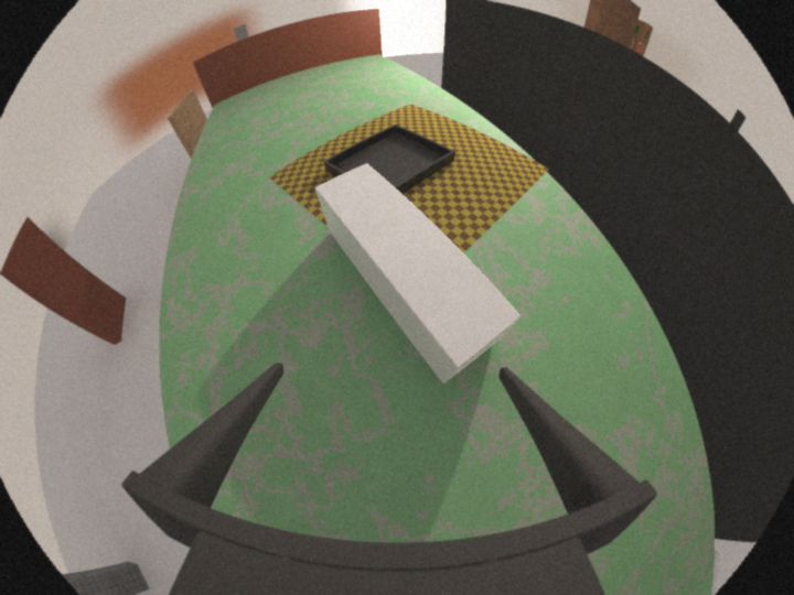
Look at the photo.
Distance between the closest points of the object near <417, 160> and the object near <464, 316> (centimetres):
0.9
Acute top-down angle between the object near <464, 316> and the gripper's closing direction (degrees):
55
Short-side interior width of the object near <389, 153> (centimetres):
11.5
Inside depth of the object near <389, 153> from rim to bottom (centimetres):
1.4
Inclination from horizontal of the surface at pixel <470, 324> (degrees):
0
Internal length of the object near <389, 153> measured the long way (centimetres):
13.7
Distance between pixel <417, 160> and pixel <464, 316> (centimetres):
27.8
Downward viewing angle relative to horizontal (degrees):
64
